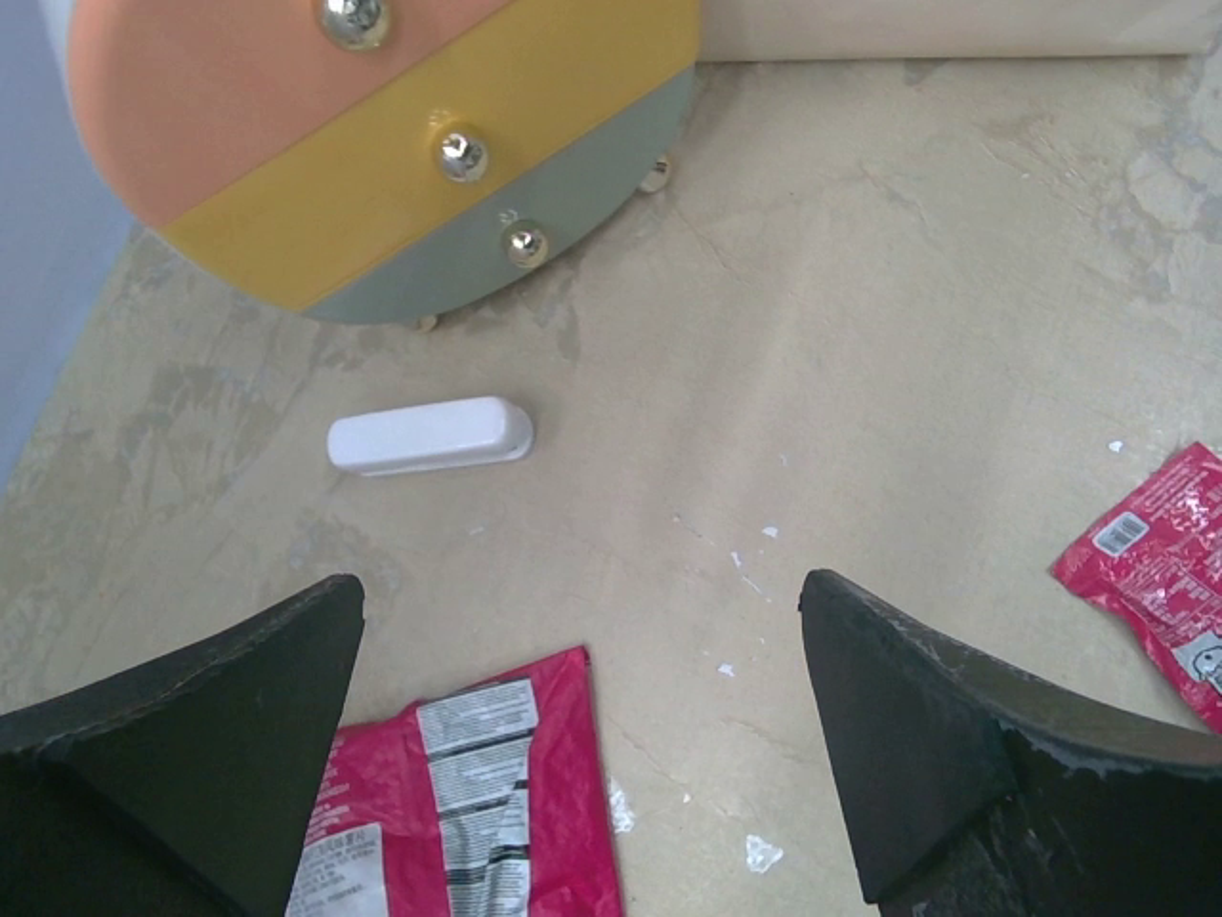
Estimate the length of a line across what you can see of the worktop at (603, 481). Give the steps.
Physical size ~ 65.9 cm
Edge pixels: (14, 481), (1140, 481)
Size in the image = 1140 - 14 = 1126 px
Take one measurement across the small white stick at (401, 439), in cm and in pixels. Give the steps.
Physical size ~ 11.0 cm
Edge pixels: (326, 448), (531, 425)
Size in the image = sqrt((531 - 326)**2 + (448 - 425)**2) = 206 px
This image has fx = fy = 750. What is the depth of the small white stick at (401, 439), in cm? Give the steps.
Depth = focal length * physical size / size in the image = 750 * 11.0 / 206 = 40.0 cm
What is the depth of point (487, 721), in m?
0.368
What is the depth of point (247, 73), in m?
0.232
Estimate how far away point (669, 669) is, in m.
0.373
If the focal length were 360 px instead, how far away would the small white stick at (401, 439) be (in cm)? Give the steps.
Depth = focal length * physical size / size in the image = 360 * 11.0 / 206 = 19.2 cm
